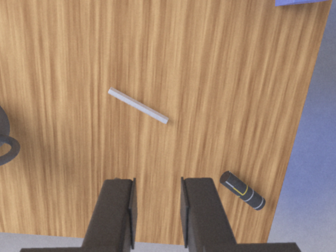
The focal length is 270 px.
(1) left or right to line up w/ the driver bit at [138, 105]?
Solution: left
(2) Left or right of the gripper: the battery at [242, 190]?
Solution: right
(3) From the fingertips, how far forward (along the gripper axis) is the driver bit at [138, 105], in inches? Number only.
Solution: 9.7
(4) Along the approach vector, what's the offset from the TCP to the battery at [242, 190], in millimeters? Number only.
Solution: 229
